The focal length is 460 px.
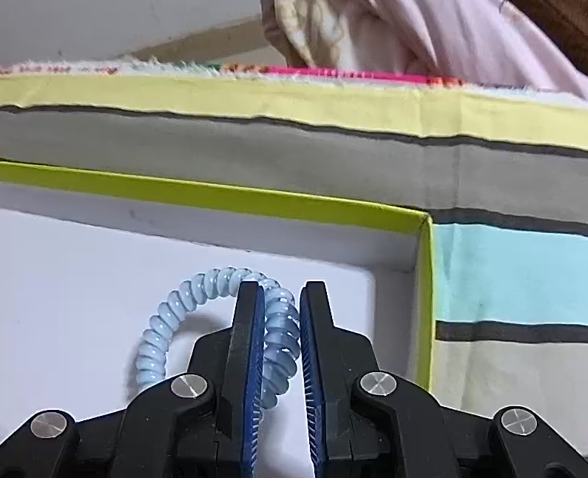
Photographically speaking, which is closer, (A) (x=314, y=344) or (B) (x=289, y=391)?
(A) (x=314, y=344)

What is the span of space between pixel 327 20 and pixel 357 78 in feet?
0.754

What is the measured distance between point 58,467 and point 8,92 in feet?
1.046

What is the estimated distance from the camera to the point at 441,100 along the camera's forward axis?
23.2 cm

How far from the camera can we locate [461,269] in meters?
0.170

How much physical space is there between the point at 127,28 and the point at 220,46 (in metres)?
0.267

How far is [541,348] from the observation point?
0.146m

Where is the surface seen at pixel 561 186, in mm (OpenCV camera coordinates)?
(128, -22, 190)

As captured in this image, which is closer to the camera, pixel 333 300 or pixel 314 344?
pixel 314 344

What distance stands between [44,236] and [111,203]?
4.5 centimetres

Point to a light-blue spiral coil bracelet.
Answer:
(173,314)

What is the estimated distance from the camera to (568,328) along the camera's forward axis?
0.149m

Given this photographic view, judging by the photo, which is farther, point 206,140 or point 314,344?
point 206,140

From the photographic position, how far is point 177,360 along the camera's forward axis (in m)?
0.158

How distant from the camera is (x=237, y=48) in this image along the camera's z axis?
1200 millimetres

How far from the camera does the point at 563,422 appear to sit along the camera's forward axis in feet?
0.422

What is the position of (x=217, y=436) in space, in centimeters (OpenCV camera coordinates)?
(-1.2, 3.3, 7.0)

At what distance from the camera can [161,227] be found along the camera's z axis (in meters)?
0.187
